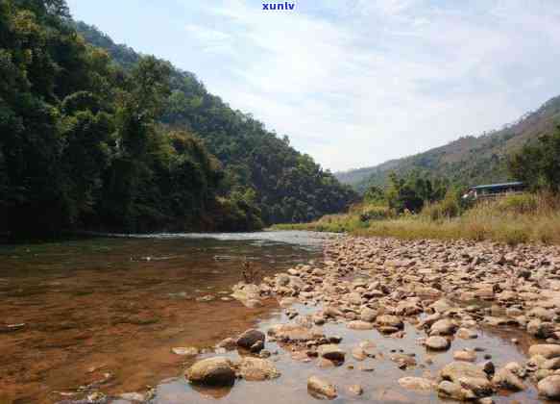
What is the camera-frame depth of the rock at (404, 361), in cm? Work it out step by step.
Edges: (391, 359), (415, 359)
True span across the line of sight: about 18.7 cm
Span in pixels = 415 - 391 = 24 px
Focal length: about 430 px
Depth = focal length * true span / span in pixels = 430 * 18.7 / 24 = 335.0 cm
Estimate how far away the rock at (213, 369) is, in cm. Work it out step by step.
Edges: (184, 374), (236, 376)
True span across the line of sight: about 34.5 cm
Span in pixels = sqrt((236 - 184)^2 + (376 - 374)^2) = 52 px
Depth = focal length * true span / span in pixels = 430 * 34.5 / 52 = 285.3 cm
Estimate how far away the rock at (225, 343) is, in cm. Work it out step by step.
Edges: (216, 345), (236, 345)
True span across the line of sight: about 17.1 cm
Span in pixels = 236 - 216 = 20 px
Depth = focal length * true span / span in pixels = 430 * 17.1 / 20 = 367.7 cm
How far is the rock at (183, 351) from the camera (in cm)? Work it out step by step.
Edges: (171, 351), (199, 351)
True span across the line of sight: about 22.2 cm
Span in pixels = 199 - 171 = 28 px
Depth = focal length * true span / span in pixels = 430 * 22.2 / 28 = 340.9 cm
